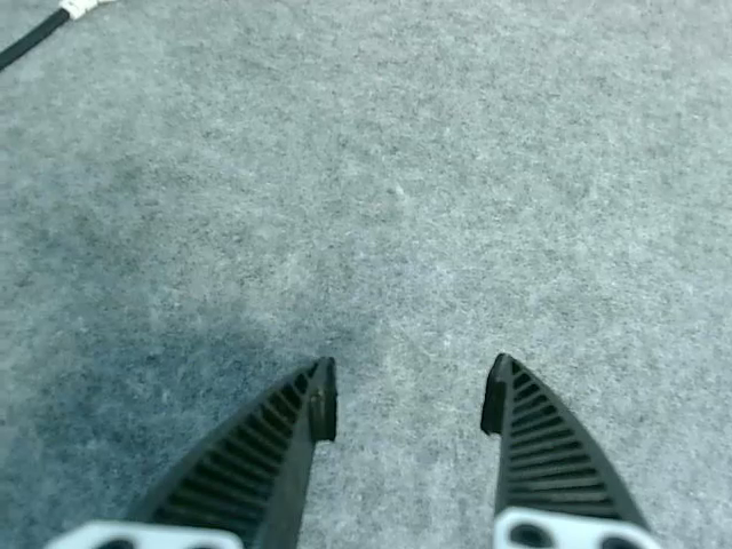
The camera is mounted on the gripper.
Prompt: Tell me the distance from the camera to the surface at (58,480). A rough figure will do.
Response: About 15 cm.

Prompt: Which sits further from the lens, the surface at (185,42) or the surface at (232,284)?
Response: The surface at (185,42).

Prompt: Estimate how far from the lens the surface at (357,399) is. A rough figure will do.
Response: About 17 cm.

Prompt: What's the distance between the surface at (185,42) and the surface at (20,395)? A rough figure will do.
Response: About 16 cm.

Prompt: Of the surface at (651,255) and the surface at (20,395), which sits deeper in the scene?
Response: The surface at (651,255).

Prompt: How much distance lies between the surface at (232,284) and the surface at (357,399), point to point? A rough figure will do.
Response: About 6 cm.

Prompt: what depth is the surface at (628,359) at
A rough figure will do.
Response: About 19 cm.

